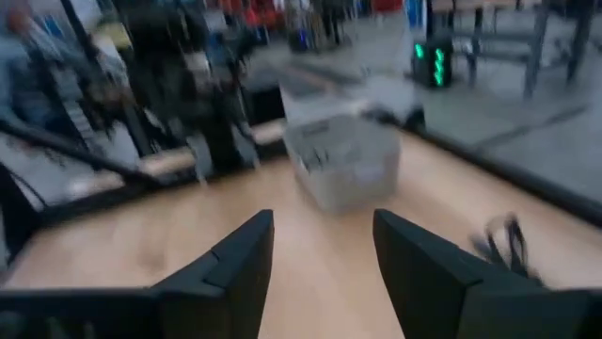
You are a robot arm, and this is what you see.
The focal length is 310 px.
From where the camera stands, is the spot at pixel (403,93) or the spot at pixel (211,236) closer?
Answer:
spot at pixel (211,236)
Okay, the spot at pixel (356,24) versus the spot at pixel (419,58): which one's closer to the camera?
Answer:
spot at pixel (419,58)
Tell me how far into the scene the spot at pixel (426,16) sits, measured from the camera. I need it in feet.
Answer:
10.7
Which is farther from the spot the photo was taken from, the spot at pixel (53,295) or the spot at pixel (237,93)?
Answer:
spot at pixel (237,93)
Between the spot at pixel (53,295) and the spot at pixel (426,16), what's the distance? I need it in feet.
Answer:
12.7
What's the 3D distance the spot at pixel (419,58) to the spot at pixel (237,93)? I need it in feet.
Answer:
11.2
